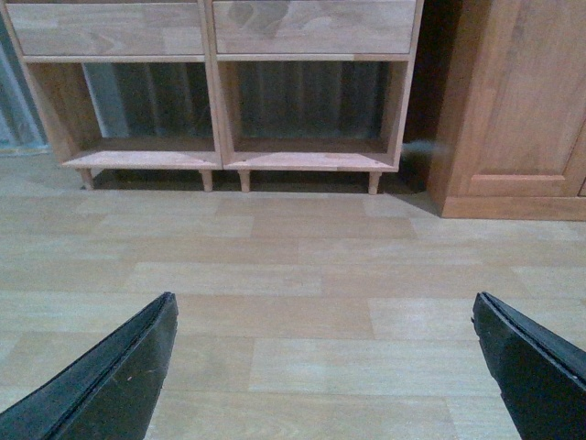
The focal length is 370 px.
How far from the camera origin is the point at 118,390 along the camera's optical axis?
7.3 cm

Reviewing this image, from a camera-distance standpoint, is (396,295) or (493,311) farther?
(396,295)

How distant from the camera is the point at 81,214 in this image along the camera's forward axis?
112.0cm

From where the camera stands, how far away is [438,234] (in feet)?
3.481

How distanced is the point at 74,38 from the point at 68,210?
19.84 inches

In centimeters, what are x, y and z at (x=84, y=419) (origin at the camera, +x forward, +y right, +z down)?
(6.4, -3.7, 3.5)

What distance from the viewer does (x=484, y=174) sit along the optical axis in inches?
40.65

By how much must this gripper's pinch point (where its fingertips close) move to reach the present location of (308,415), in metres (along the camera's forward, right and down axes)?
(0.504, 0.018, 0.297)

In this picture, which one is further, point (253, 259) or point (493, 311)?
point (253, 259)

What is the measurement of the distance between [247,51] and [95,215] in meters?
0.670

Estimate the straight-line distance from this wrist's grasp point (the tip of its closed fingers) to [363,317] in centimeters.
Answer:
73.0

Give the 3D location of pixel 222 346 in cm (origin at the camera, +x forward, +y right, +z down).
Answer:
(72.3, -13.9, 24.4)

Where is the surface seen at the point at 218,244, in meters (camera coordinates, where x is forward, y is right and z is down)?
(1.007, -0.205, 0.056)

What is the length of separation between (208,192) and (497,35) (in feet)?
3.091

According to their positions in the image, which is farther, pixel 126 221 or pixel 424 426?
pixel 126 221

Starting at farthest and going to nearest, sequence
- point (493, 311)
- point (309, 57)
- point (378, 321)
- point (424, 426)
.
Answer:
point (309, 57) → point (378, 321) → point (424, 426) → point (493, 311)

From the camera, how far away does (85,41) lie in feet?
3.308

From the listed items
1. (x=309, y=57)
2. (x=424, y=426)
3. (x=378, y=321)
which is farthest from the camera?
(x=309, y=57)

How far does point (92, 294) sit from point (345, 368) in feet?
1.946

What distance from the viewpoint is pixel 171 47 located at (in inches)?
39.82

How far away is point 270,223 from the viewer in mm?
1101

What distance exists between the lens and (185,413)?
60.4cm

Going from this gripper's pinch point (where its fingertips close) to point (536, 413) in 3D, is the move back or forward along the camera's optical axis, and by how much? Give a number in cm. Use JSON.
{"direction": "back", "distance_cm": 2.2}

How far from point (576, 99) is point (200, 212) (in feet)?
3.560

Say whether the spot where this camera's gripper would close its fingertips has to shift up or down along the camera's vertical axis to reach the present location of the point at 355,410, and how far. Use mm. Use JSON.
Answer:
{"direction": "down", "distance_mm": 293}

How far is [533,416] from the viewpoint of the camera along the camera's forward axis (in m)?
0.079

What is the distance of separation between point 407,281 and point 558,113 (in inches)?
23.81
